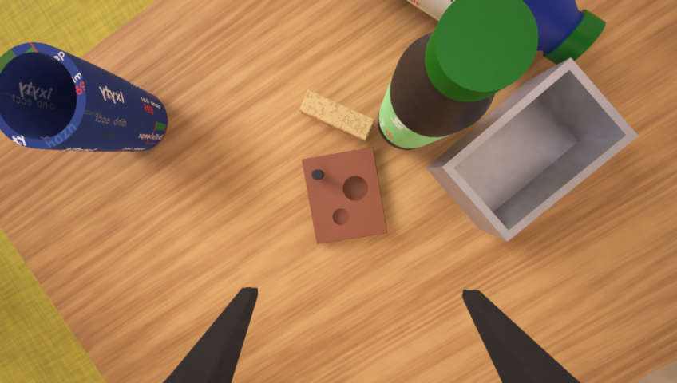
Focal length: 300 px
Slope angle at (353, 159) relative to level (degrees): 0°
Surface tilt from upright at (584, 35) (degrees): 72°
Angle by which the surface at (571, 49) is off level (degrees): 52°
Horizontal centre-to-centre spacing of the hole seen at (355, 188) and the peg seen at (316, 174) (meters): 0.03 m
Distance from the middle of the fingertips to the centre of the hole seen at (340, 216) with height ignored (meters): 0.02 m
